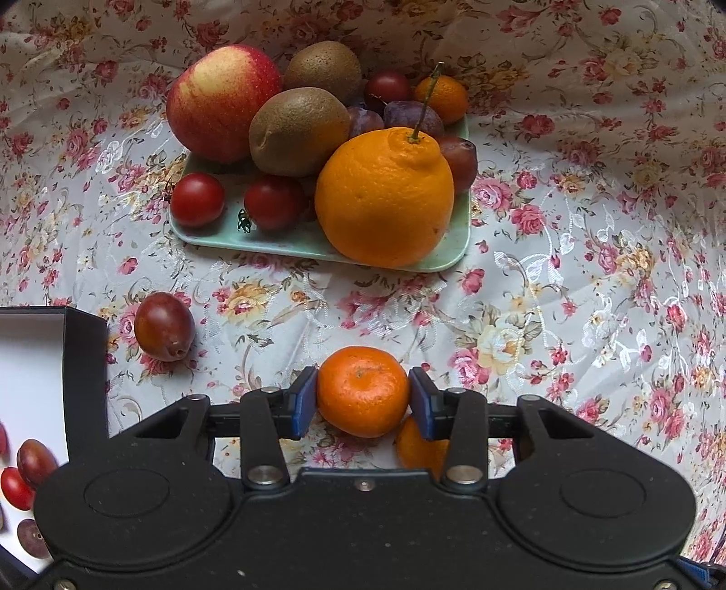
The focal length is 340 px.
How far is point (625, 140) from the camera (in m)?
0.188
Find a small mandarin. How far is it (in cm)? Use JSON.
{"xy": [361, 389], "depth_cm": 12.8}
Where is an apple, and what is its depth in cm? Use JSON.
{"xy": [218, 101], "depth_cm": 14.1}
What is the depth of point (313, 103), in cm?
13.6
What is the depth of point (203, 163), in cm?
19.3
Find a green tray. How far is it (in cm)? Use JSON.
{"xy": [291, 241], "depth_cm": 18.3}
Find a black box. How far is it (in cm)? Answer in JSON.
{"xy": [87, 363], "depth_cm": 14.0}
